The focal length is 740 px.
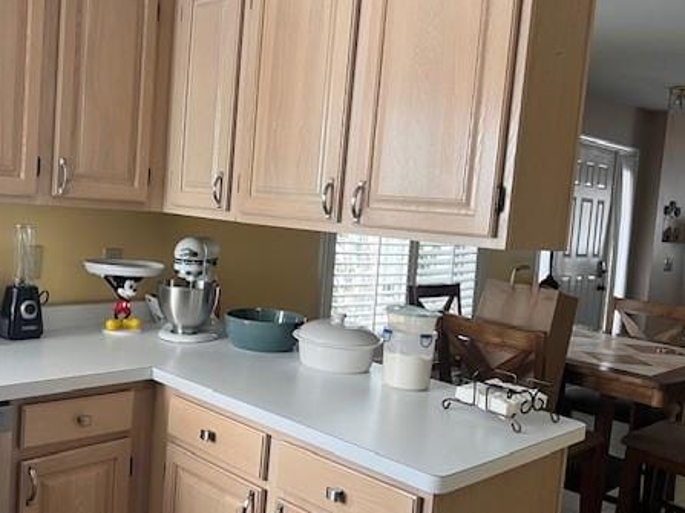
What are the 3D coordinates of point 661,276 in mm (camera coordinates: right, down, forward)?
(2882, 183, 6868)

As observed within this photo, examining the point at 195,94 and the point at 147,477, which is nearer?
the point at 147,477

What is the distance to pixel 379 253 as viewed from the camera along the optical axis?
4277mm

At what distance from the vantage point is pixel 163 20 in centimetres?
255

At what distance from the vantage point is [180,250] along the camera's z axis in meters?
2.47

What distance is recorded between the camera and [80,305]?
8.56ft

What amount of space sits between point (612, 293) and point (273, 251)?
15.3ft

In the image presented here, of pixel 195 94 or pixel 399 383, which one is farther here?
pixel 195 94

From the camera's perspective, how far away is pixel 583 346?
3453 millimetres

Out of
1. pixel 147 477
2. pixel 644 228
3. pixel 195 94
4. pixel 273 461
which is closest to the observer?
pixel 273 461

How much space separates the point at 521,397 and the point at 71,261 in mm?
1654

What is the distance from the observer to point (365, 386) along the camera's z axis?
6.79ft

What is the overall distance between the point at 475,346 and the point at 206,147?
123 centimetres

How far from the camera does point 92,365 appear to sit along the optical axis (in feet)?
6.74

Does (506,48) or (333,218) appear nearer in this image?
(506,48)

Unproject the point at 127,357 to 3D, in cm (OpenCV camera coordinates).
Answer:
(-65, 31, 218)

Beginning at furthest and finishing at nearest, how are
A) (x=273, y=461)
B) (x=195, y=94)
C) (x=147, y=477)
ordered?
1. (x=195, y=94)
2. (x=147, y=477)
3. (x=273, y=461)

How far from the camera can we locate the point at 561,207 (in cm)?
201

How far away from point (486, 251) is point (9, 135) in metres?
4.04

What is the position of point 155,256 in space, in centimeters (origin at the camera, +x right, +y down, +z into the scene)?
(-74, 0, 288)

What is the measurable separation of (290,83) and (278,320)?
832 mm

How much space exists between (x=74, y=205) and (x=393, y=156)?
42.0 inches

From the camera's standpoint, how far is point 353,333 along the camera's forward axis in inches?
89.0
